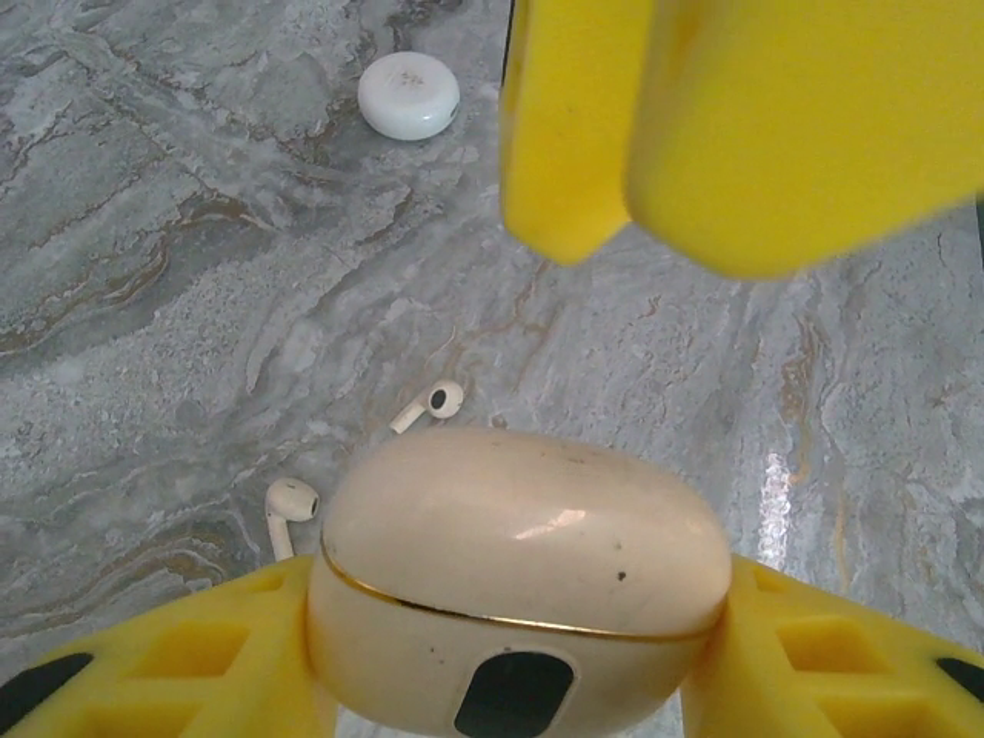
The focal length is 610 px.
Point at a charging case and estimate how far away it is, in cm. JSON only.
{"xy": [517, 585], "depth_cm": 6.5}
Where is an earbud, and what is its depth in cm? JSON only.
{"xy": [442, 398], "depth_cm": 22.6}
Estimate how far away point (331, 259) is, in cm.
26.8
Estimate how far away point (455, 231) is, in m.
0.277
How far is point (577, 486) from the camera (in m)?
0.069
